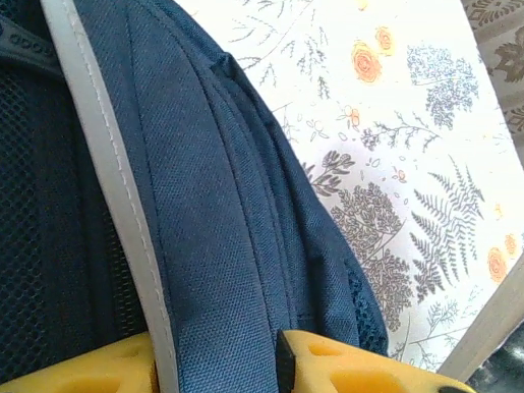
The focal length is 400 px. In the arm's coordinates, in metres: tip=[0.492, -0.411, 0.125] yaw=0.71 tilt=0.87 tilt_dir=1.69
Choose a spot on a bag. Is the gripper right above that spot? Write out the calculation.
Bag: at (4, 118)
Going straight down, the gripper lands at: (102, 325)
Error right in the image ≈ -0.051 m
Error up in the image ≈ 0.051 m
Image right, in the arm's axes = (cos(yaw), sin(yaw)) = (cos(0.71), sin(0.71)) = (0.758, 0.652)
Image up, in the arm's axes = (-sin(yaw), cos(yaw)) = (-0.652, 0.758)
Move = error right × image right + error up × image up = -0.051 × (0.758, 0.652) + 0.051 × (-0.652, 0.758) = (-0.072, 0.005) m
Goal = tip + move = (0.492, -0.411) + (-0.072, 0.005) = (0.420, -0.406) m
Distance to move = √((-0.072)² + 0.005²) = 0.072 m
Lined up (within 0.02 m)? 0.072 ≥ 0.02, so no
